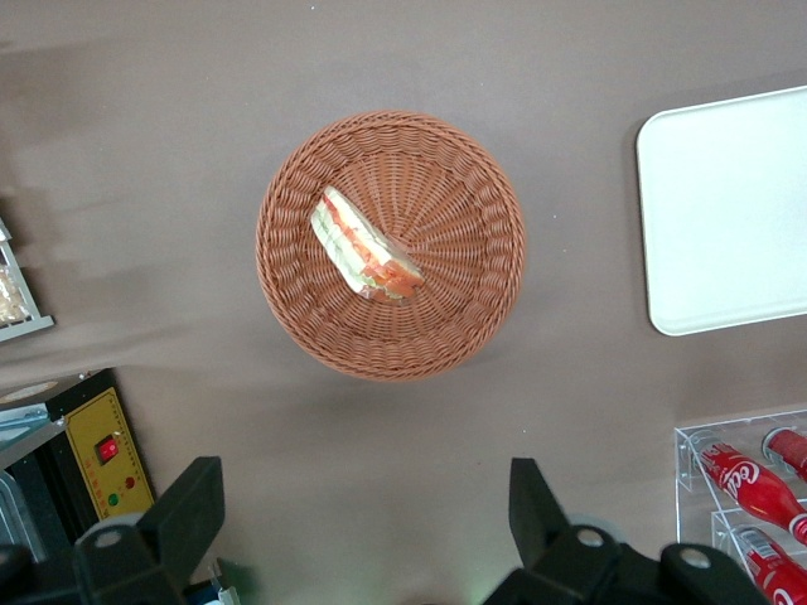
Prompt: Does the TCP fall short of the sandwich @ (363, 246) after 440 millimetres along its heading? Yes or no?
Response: no

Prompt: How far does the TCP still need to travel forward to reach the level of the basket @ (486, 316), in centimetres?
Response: 39.5

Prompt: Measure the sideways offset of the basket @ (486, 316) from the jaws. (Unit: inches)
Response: right 4.1

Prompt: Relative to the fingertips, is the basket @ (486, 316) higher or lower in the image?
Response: higher

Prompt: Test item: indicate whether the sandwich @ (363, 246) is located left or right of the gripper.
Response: left

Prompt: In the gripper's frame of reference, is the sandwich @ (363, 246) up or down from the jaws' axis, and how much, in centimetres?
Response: up 6.0

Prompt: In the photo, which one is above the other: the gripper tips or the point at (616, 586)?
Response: the gripper tips

